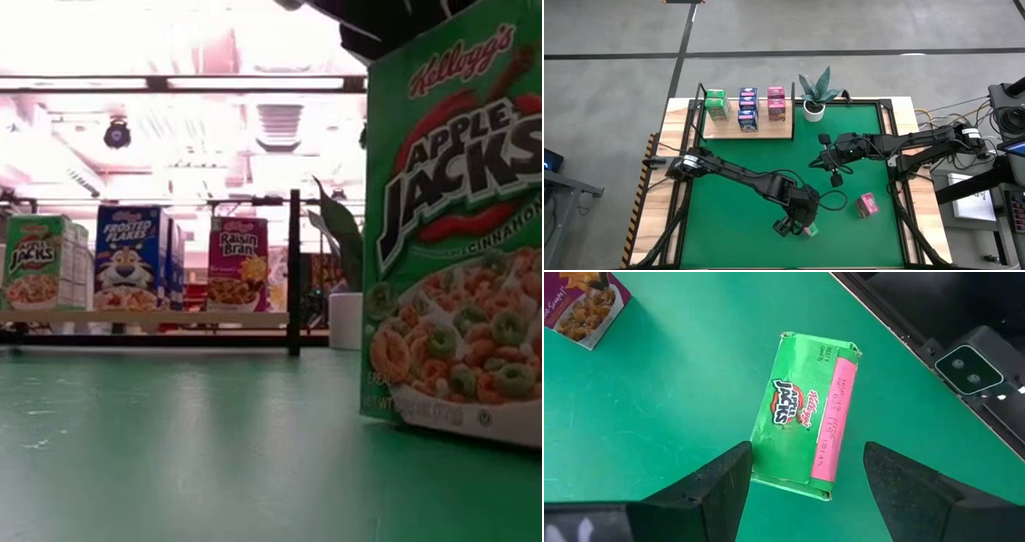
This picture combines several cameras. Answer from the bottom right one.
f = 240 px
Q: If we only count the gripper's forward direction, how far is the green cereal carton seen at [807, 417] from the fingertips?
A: 0.6 cm more.
